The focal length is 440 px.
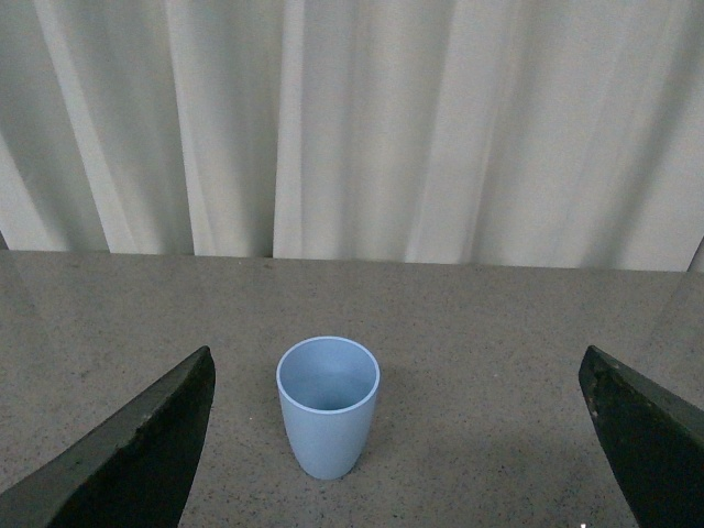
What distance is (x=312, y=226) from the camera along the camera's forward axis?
0.636 m

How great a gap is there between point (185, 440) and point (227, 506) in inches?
12.03

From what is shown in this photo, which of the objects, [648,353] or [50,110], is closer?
[648,353]

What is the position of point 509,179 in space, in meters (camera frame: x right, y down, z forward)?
(0.222, -0.127, 0.613)

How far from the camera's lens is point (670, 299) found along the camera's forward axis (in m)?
0.607

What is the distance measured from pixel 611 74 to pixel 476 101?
0.162 metres

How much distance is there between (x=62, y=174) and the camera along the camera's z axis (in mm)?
620

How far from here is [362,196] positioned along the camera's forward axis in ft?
2.048

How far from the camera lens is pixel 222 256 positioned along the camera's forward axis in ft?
2.209

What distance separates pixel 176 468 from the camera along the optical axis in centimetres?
8.3

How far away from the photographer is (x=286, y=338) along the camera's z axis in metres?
0.514

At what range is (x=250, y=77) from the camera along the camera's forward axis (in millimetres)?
543

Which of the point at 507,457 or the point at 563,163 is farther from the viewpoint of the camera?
the point at 563,163

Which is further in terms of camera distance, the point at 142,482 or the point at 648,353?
the point at 648,353

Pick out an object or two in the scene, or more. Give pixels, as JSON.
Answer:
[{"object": "blue cup", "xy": [327, 406]}]

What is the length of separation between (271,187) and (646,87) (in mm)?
505

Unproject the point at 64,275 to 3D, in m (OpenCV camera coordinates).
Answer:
(-0.409, 0.007, 0.620)

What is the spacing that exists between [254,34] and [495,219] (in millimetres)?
410
